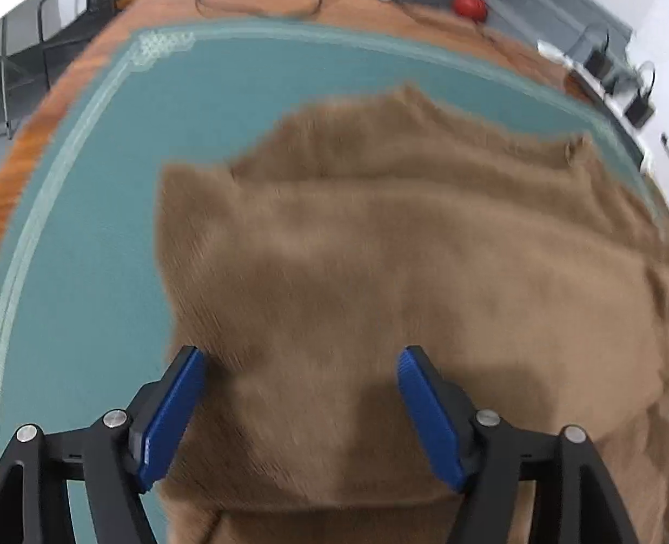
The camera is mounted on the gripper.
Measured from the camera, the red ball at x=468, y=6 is 1.342 metres away.
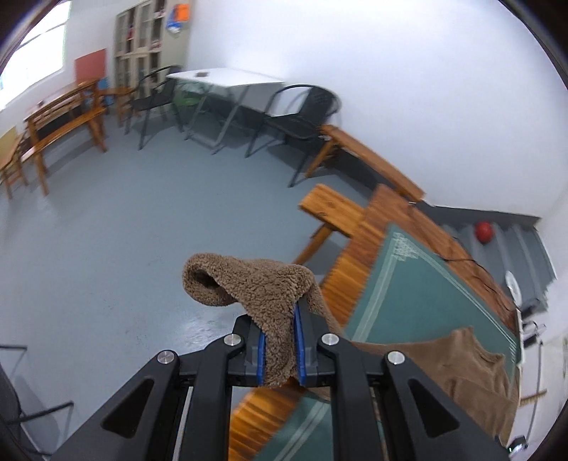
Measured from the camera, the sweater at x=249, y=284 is 0.097 metres away.
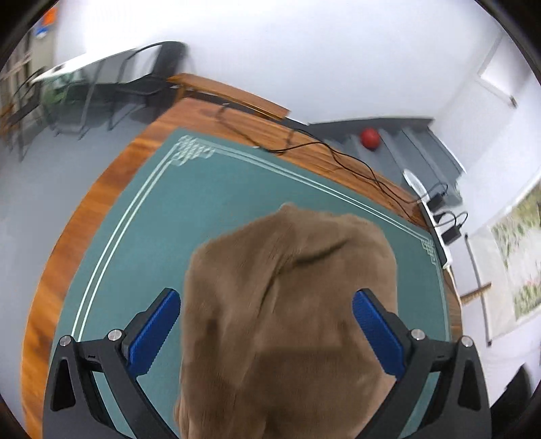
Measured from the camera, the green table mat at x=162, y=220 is 0.273 metres away.
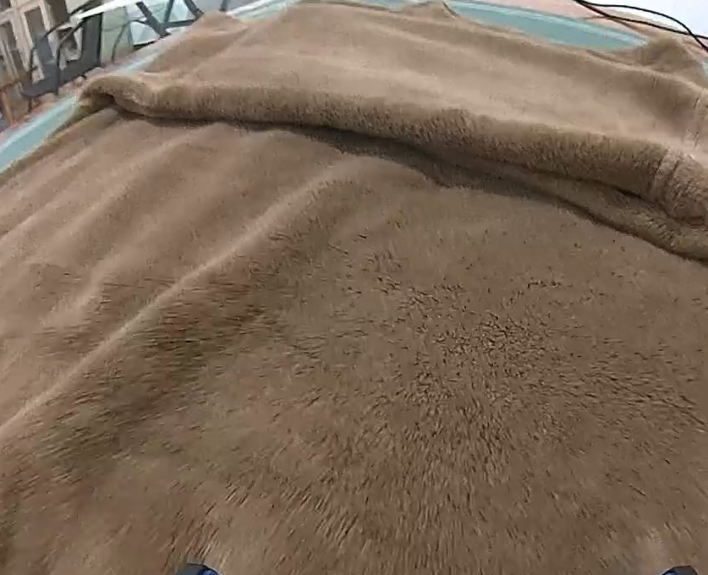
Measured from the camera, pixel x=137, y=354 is 0.149 metres away.
